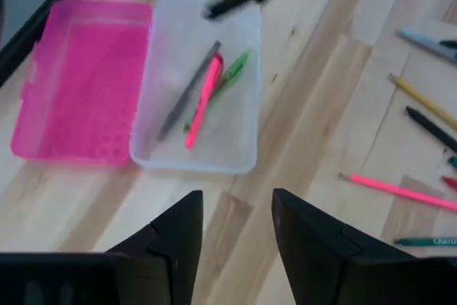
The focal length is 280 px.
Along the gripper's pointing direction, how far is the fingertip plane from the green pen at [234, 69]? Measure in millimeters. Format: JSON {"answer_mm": 258}
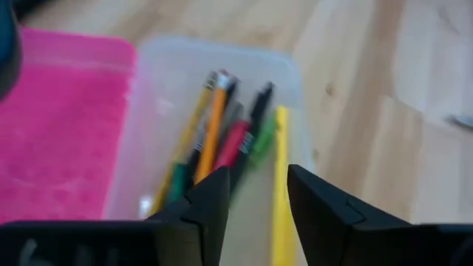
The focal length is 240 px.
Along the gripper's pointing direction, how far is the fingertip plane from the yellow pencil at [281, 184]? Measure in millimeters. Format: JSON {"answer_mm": 65}
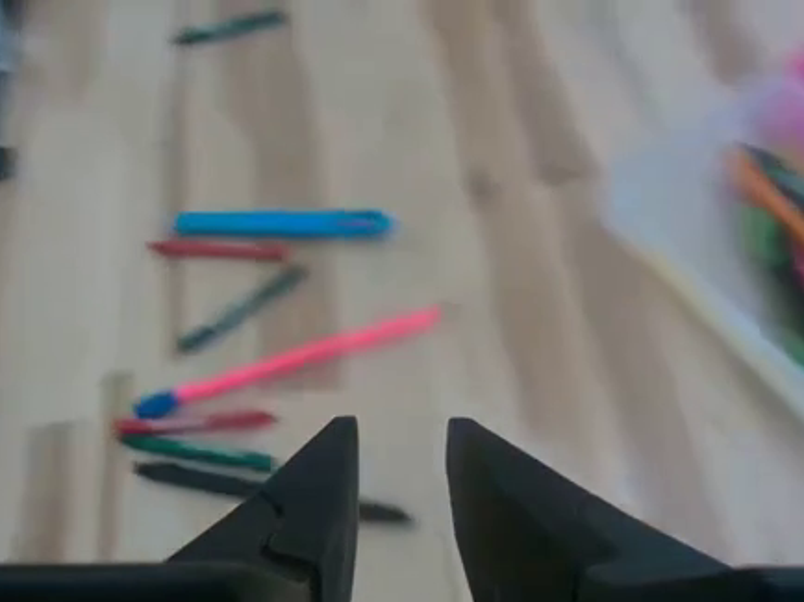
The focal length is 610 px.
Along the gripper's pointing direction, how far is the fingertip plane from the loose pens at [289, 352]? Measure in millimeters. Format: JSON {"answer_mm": 214}
